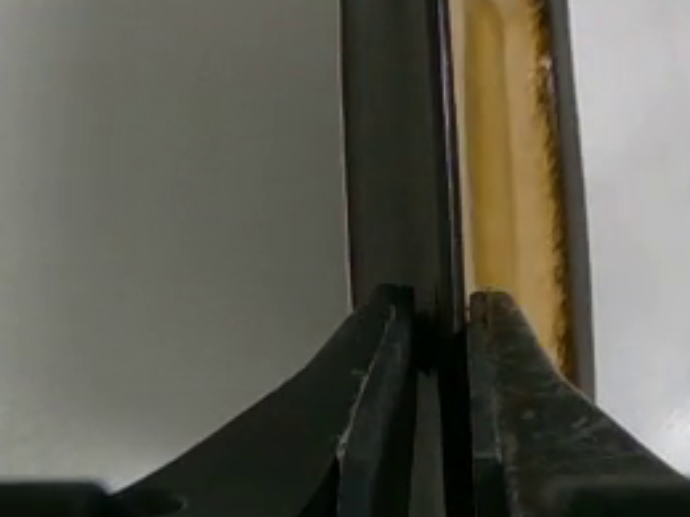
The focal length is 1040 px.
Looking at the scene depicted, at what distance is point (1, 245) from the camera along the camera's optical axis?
0.25 m

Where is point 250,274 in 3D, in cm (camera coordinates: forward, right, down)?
(28.0, -2.4, 0.4)

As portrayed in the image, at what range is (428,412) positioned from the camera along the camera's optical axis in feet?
0.44

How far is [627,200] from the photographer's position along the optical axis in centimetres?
35.5

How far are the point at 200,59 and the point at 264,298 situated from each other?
0.212ft

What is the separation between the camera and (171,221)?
26.8cm

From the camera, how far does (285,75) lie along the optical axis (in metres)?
0.28

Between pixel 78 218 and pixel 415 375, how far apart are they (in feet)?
0.47

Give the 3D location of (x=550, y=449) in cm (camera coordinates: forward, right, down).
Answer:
(8.6, 1.7, 1.6)

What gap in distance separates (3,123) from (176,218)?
0.153 ft

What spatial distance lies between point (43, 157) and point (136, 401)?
0.208 ft

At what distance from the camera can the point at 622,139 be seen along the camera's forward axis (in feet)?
1.16

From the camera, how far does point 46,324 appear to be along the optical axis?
25.4 cm

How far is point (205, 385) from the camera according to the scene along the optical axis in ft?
0.91

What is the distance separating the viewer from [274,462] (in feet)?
0.28

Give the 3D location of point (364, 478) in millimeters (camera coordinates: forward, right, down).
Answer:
(86, 2, 18)
